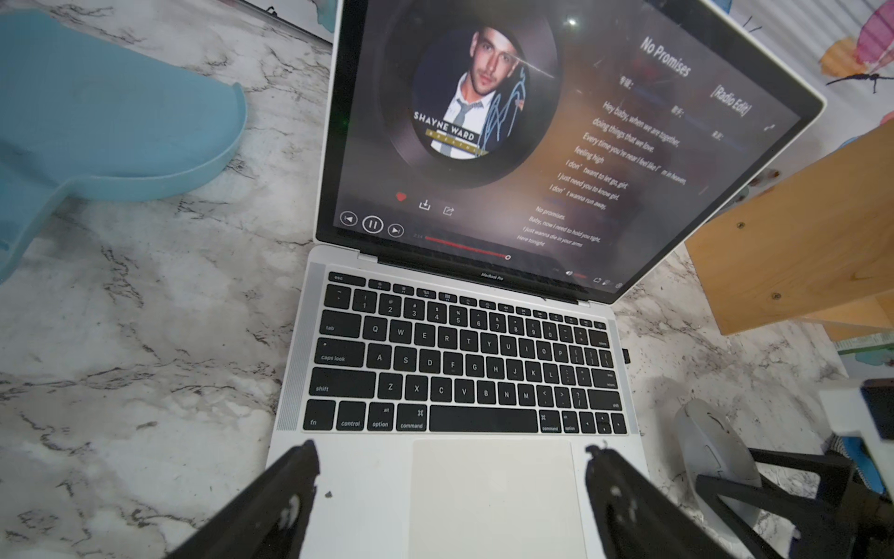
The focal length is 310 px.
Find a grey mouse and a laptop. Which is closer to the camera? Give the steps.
Grey mouse: pixel (715, 451), depth ≈ 26.1 cm
Laptop: pixel (541, 136), depth ≈ 19.8 cm
Comparison: 19.8 < 26.1
Closer: laptop
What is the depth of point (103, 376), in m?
0.167
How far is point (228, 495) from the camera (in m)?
0.168
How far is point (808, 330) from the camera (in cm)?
55.0
